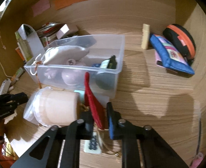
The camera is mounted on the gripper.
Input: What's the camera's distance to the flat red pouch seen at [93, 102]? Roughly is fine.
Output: About 0.09 metres.
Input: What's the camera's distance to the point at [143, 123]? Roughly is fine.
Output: About 0.12 metres.
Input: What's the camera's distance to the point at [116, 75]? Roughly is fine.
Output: About 0.11 metres.
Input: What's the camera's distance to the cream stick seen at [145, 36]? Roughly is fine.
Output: About 0.24 metres.
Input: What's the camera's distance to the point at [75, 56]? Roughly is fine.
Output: About 0.17 metres.
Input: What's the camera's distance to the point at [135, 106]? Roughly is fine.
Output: About 0.15 metres.
